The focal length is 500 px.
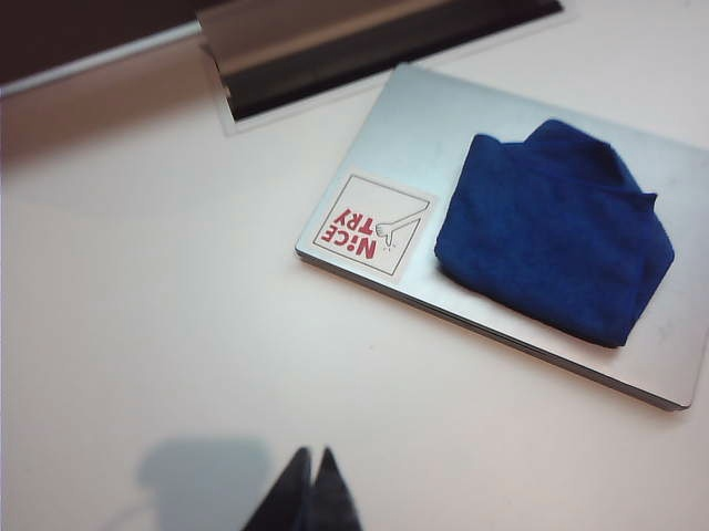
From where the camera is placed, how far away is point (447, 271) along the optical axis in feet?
1.35

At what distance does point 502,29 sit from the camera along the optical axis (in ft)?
1.79

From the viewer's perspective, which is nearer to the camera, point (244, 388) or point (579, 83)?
point (244, 388)

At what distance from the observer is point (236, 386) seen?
0.41 m

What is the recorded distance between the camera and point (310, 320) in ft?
1.40

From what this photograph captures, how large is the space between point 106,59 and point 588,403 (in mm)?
609

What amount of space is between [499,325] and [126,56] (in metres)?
0.51

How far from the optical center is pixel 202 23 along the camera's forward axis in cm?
52.3

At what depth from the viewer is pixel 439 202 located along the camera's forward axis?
440mm

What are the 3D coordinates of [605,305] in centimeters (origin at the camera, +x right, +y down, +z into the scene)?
(17.4, 2.8, 36.5)

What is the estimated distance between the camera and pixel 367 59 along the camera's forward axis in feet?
1.80

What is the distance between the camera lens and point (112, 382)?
420 millimetres

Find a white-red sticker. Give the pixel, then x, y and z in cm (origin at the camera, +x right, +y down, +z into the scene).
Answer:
(376, 226), at (1.1, -3.5, 43.6)

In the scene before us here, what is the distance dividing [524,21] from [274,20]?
270mm

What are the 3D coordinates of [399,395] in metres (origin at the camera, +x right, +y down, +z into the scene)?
(0.028, 0.101, 0.395)

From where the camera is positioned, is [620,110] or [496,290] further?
[620,110]

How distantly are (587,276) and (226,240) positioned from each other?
1.017 ft

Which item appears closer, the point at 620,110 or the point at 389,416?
the point at 389,416
